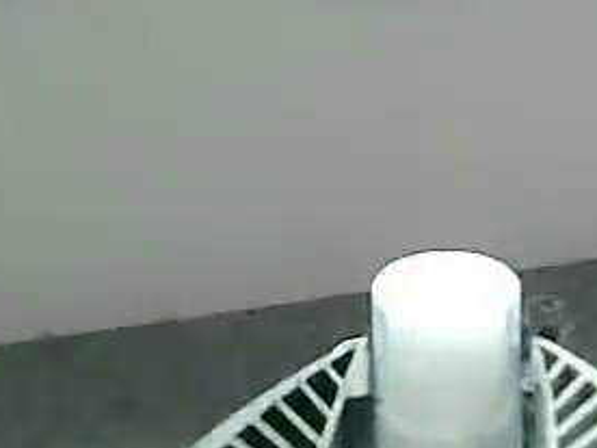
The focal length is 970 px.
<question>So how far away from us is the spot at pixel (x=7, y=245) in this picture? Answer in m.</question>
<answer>~0.526 meters</answer>
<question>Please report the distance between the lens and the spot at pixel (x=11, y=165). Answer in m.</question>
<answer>~0.501 meters</answer>
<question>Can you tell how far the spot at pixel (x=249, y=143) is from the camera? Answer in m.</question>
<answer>~0.518 meters</answer>
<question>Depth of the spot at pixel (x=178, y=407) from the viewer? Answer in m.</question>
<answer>~0.522 meters</answer>
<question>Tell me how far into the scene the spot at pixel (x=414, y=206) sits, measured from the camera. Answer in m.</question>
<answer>~0.561 meters</answer>
